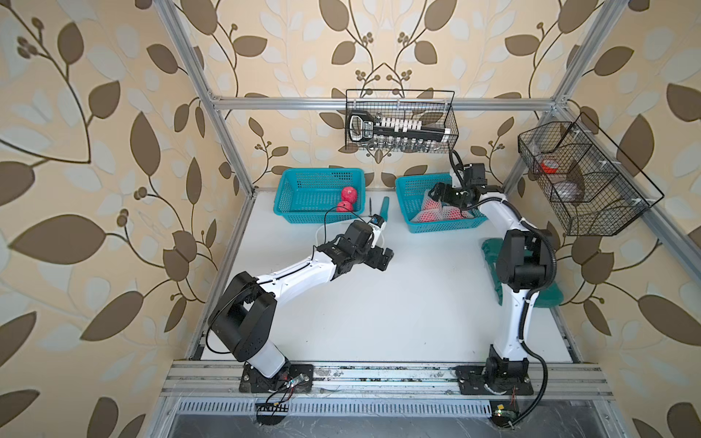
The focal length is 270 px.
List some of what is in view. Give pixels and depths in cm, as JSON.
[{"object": "back black wire basket", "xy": [391, 121], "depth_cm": 82.9}, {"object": "aluminium base rail", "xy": [578, 379], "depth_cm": 76.4}, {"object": "red tape roll", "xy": [550, 166], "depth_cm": 82.1}, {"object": "side black wire basket", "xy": [592, 189], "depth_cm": 75.0}, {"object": "black white tool set", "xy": [363, 126], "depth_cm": 85.1}]
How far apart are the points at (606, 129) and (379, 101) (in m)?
0.667
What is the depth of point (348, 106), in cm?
92.3
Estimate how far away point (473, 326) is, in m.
0.854
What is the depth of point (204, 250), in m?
0.945
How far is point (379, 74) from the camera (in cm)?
87.8
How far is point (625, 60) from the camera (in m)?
0.706
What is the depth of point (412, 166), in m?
1.161
